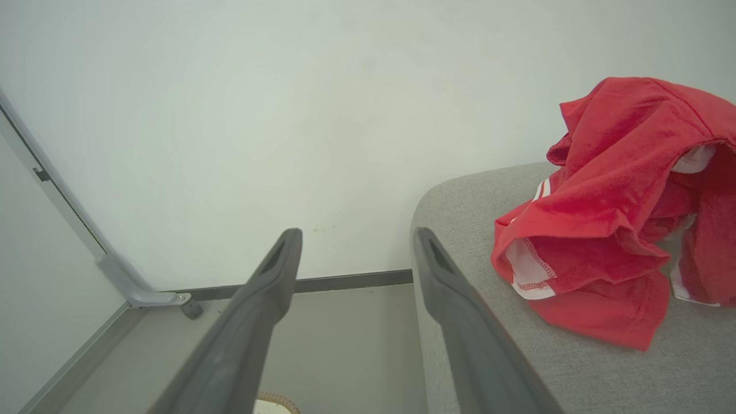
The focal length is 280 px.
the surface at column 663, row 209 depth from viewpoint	8.9 inches
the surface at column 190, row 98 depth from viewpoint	22.0 inches
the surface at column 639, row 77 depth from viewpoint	8.1 inches
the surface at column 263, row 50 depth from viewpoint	19.8 inches
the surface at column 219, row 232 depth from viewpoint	29.3 inches
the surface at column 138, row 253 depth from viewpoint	31.9 inches
